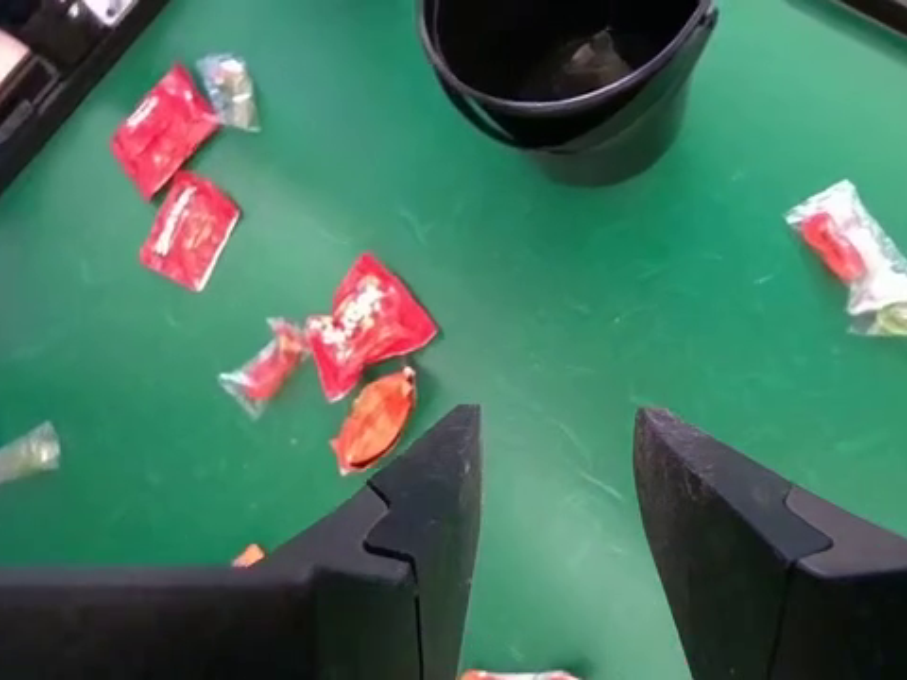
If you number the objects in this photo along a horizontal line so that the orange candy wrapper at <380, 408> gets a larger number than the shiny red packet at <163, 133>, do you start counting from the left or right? left
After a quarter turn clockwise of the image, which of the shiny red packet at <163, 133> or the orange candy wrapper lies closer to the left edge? the orange candy wrapper
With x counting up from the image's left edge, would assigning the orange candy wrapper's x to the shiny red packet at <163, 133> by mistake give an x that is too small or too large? too large
